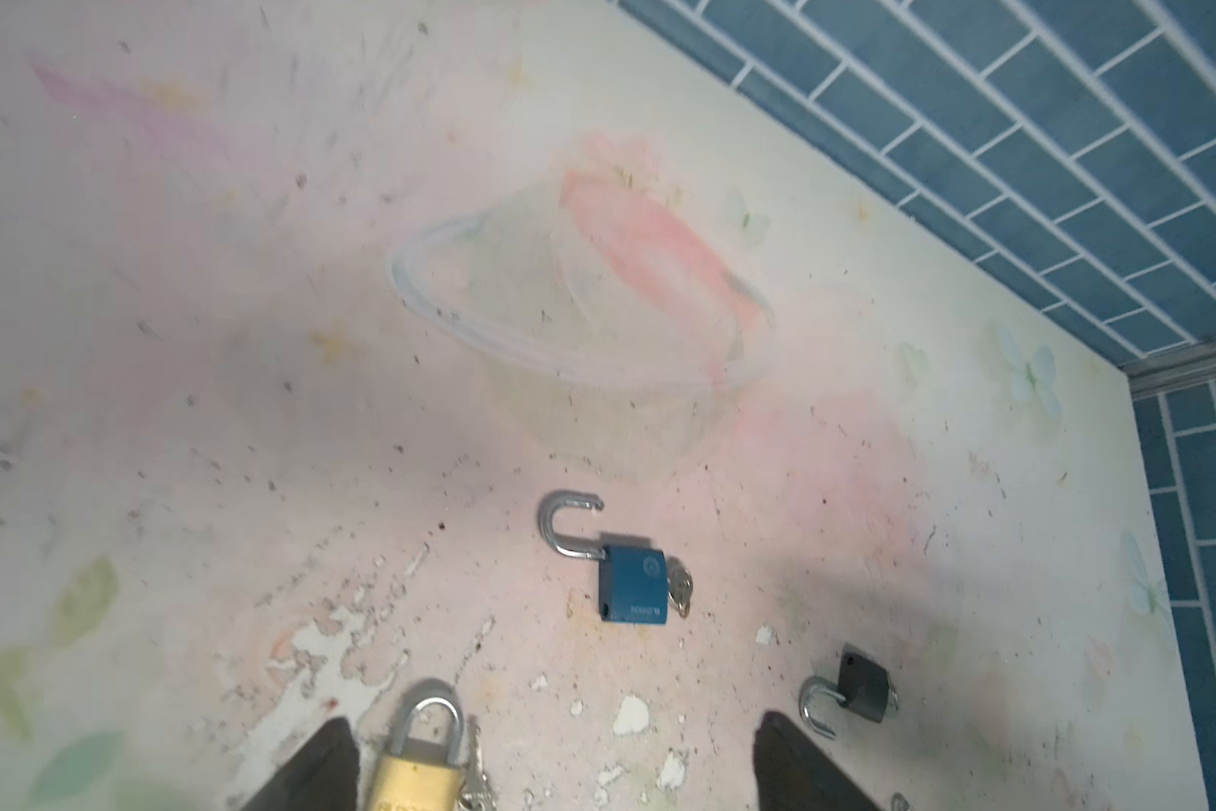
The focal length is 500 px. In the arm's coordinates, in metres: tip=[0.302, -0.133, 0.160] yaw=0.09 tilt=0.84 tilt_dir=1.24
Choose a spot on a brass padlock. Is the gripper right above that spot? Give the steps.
Brass padlock: pixel (413, 787)
Going straight down, the gripper lands at: (403, 661)
Error right in the picture: about 0.006 m
Error up in the picture: about -0.045 m
Picture right, in the arm's axes = (cos(yaw), sin(yaw)) = (cos(0.09), sin(0.09)) = (0.996, 0.090)
Picture up, in the arm's axes = (-sin(yaw), cos(yaw)) = (-0.090, 0.996)
Move = error right * picture right + error up * picture up = 0.006 * (0.996, 0.090) + (-0.045) * (-0.090, 0.996) = (0.010, -0.044) m
Target = tip + move = (0.302, -0.133) + (0.010, -0.044) = (0.312, -0.177) m
Distance to move = sqrt(0.010^2 + (-0.044)^2) = 0.045 m
Lined up (within 0.02 m)? 0.045 >= 0.02, so no
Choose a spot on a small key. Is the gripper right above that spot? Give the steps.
Small key: pixel (477, 796)
Going straight down, the gripper lands at: (403, 661)
Error right in the picture: about 0.037 m
Error up in the picture: about -0.055 m
Picture right, in the arm's axes = (cos(yaw), sin(yaw)) = (cos(0.09), sin(0.09)) = (0.996, 0.090)
Picture up, in the arm's axes = (-sin(yaw), cos(yaw)) = (-0.090, 0.996)
Move = error right * picture right + error up * picture up = 0.037 * (0.996, 0.090) + (-0.055) * (-0.090, 0.996) = (0.042, -0.051) m
Target = tip + move = (0.302, -0.133) + (0.042, -0.051) = (0.344, -0.184) m
Distance to move = sqrt(0.042^2 + (-0.051)^2) = 0.066 m
Lined up (within 0.02 m)? 0.066 >= 0.02, so no
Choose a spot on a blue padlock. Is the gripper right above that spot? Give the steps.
Blue padlock: pixel (637, 584)
Going straight down, the gripper lands at: (403, 661)
Error right in the picture: about 0.114 m
Error up in the picture: about 0.031 m
Picture right, in the arm's axes = (cos(yaw), sin(yaw)) = (cos(0.09), sin(0.09)) = (0.996, 0.090)
Picture up, in the arm's axes = (-sin(yaw), cos(yaw)) = (-0.090, 0.996)
Move = error right * picture right + error up * picture up = 0.114 * (0.996, 0.090) + 0.031 * (-0.090, 0.996) = (0.111, 0.041) m
Target = tip + move = (0.302, -0.133) + (0.111, 0.041) = (0.413, -0.092) m
Distance to move = sqrt(0.111^2 + 0.041^2) = 0.118 m
Lined up (within 0.02 m)? 0.118 >= 0.02, so no
